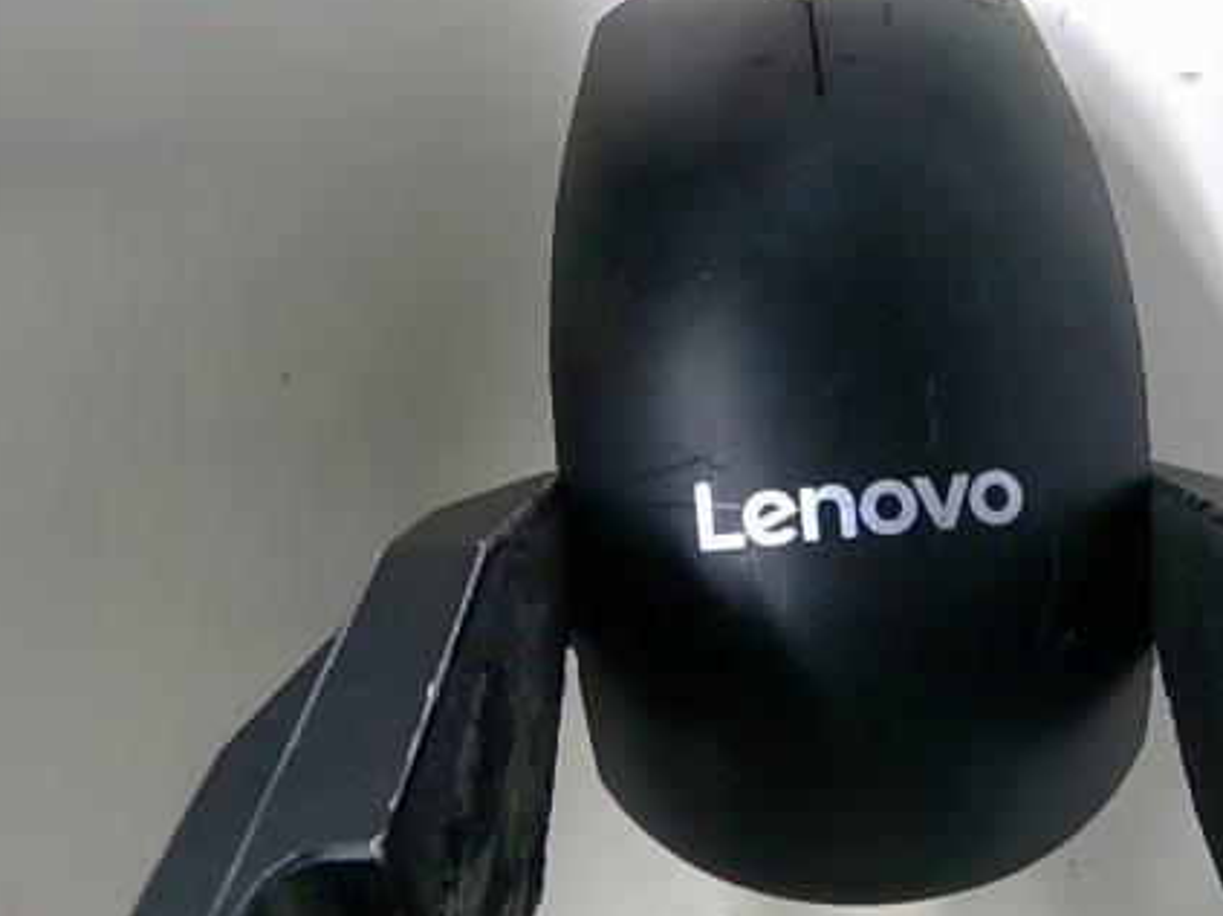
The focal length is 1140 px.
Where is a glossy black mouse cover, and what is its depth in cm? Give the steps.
Pixel: (851, 371)
Edges: (560, 446), (1142, 398)
Size in the image = √((1142 − 560)² + (446 − 398)²) = 584 px
True size ≈ 5.0 cm
Depth = focal length × true size ÷ size in the image = 1140 × 5.0 ÷ 584 = 9.8 cm
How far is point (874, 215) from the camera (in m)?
0.095
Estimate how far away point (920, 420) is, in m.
0.088
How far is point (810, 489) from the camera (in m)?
0.087
